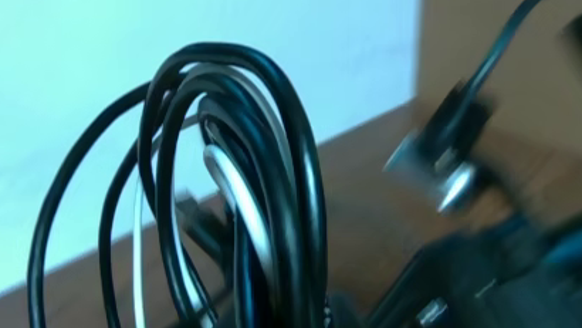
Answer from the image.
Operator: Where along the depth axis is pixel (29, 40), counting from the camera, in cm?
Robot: About 45.2 centimeters.
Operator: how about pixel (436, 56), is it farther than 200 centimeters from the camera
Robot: No
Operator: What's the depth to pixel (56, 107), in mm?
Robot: Somewhere near 492 millimeters.
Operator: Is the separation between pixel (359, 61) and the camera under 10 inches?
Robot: No
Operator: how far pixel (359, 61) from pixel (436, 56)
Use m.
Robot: That's roughly 0.175 meters.
